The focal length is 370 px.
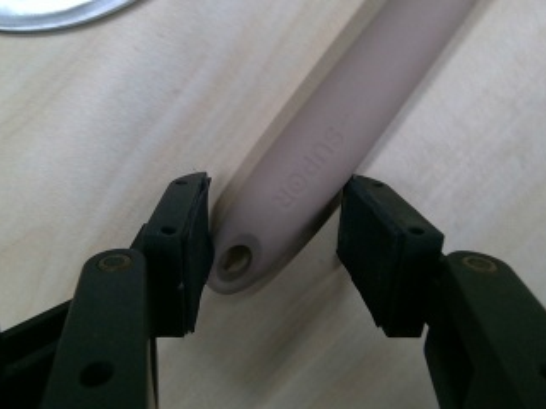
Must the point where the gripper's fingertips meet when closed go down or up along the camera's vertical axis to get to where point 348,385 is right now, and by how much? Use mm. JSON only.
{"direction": "down", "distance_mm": 49}

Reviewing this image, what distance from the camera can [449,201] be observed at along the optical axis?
0.107 m

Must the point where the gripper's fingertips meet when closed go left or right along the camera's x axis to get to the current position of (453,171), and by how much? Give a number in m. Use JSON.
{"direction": "right", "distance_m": 0.047}

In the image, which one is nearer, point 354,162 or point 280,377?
point 354,162

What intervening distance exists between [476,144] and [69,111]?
115 millimetres

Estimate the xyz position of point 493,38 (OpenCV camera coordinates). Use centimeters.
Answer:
(5.9, -4.5, 10.2)

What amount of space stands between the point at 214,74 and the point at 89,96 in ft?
0.119

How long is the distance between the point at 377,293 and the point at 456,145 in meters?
0.052

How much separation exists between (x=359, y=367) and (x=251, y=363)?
0.032m

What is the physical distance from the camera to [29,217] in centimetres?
10.6

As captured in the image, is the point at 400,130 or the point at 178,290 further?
the point at 400,130

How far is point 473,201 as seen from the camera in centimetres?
10.7

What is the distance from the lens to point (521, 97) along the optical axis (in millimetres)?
104

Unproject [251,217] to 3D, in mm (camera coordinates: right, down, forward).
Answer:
(-5, 3, 89)

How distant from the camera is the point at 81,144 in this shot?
4.07 inches

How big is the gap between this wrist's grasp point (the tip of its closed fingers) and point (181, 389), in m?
0.061

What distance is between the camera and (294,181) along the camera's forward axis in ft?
0.289

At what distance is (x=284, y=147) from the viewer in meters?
0.089

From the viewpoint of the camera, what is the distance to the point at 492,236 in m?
0.109

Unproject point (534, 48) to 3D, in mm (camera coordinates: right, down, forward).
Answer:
(69, -42, 102)

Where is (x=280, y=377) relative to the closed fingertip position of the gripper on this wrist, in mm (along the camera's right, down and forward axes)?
(-1, 47, 0)

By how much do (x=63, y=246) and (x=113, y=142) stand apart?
3.5 cm

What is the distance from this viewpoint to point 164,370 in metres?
0.113

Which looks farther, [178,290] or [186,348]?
[186,348]

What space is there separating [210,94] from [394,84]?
4.8cm
